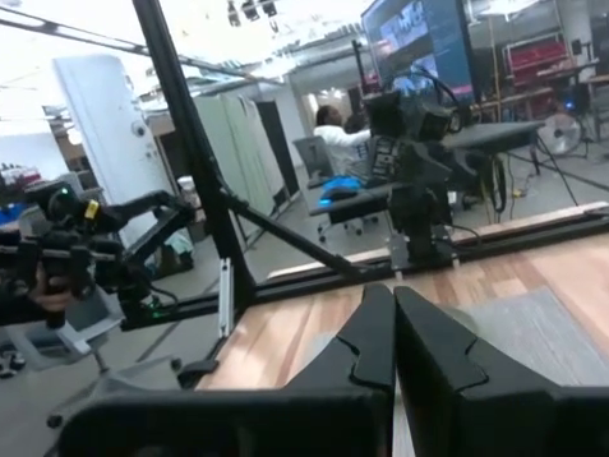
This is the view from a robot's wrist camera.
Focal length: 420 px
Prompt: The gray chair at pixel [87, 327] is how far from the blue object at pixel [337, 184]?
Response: 1.393 meters

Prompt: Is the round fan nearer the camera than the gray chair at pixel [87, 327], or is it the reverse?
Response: The gray chair

